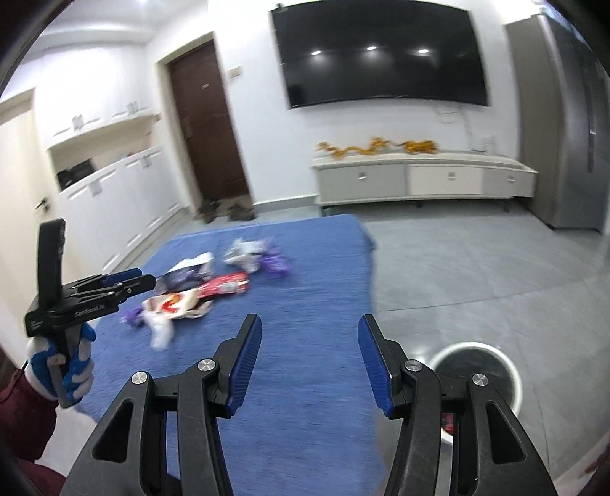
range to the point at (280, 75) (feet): 4.4
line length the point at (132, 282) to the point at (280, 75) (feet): 5.8
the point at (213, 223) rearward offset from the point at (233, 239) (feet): 5.0
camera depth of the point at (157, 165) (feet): 6.8
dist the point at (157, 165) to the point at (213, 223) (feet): 3.5
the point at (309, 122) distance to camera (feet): 5.0
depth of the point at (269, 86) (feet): 4.5
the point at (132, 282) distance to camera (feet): 0.7
